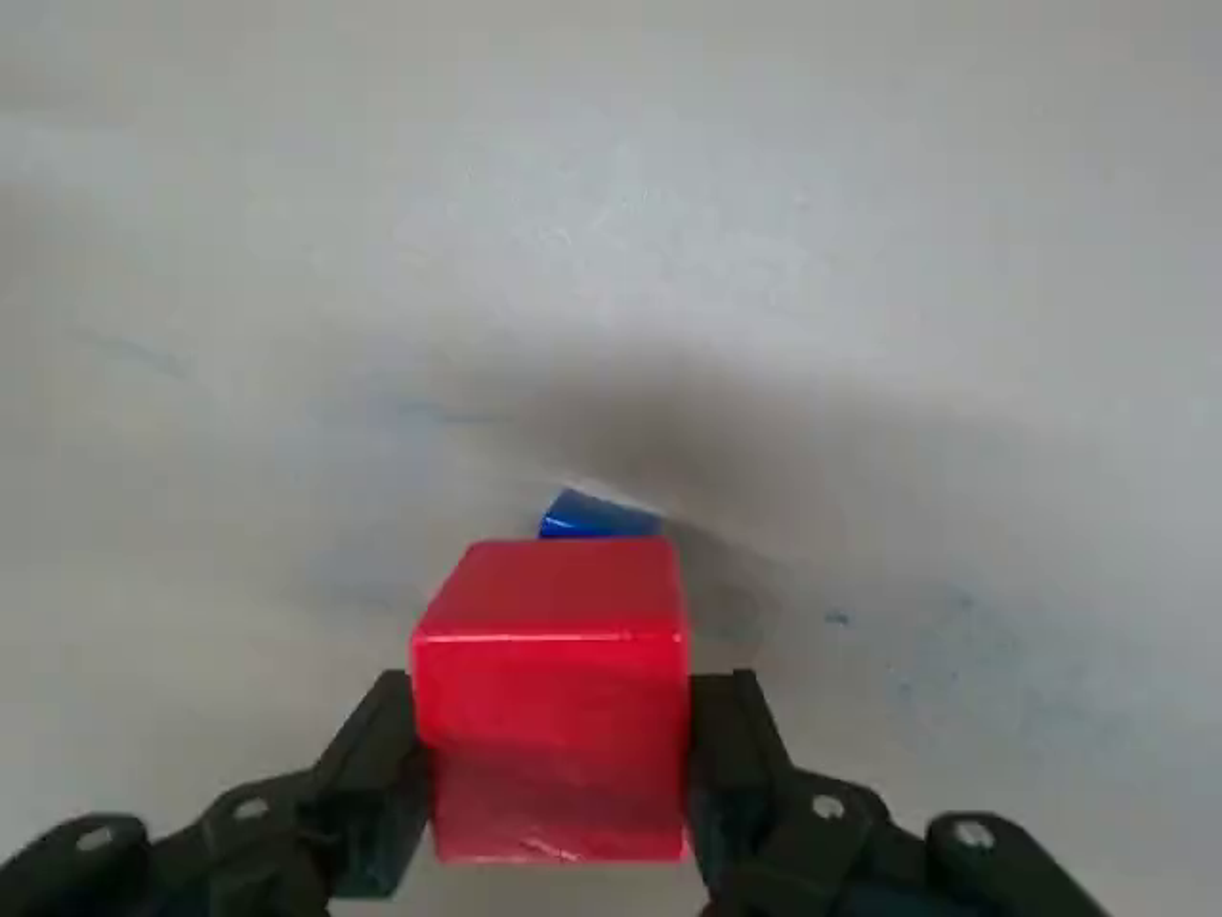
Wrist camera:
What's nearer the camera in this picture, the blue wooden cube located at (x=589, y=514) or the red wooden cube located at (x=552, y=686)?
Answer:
The red wooden cube
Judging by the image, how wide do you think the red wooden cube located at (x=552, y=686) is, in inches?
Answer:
Roughly 1.7 in
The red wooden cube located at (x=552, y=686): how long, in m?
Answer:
Roughly 0.061 m
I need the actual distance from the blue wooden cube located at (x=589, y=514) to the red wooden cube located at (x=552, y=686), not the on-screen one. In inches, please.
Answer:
Roughly 3.9 in
